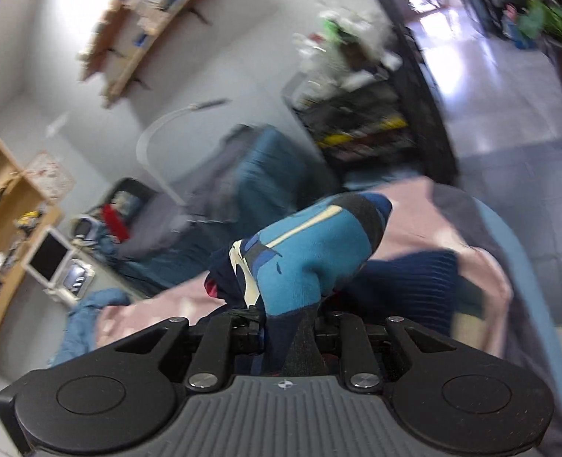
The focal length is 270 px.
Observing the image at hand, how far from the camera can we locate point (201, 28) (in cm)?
110.0

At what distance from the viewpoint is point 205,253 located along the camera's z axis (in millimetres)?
1302

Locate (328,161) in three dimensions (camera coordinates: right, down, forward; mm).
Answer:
(169, -242, 962)

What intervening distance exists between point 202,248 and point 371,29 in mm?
1143

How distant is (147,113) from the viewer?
1662 mm

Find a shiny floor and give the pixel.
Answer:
(498, 84)

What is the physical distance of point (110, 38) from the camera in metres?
1.11

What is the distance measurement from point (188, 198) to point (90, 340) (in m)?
0.87

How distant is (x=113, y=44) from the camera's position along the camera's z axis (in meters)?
1.18

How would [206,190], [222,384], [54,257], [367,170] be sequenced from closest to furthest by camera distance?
1. [222,384]
2. [367,170]
3. [206,190]
4. [54,257]

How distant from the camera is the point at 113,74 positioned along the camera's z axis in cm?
136.7

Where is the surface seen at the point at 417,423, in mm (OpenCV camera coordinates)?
(26, 38, 39)

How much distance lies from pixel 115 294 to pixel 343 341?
4.774 ft

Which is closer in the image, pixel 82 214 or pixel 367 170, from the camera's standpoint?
pixel 367 170

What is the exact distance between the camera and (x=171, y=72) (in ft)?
4.47

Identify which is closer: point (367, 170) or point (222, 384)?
point (222, 384)

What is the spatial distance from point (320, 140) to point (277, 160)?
16.39 inches

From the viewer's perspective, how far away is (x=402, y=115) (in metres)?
0.71
